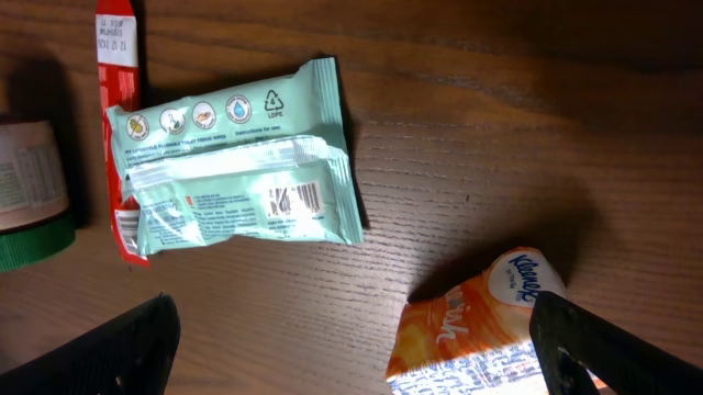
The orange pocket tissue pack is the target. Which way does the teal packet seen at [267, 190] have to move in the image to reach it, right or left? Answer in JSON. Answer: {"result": "right"}
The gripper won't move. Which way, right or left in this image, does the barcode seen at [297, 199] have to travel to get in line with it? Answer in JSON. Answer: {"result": "right"}
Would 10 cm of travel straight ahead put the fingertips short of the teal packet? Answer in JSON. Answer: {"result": false}
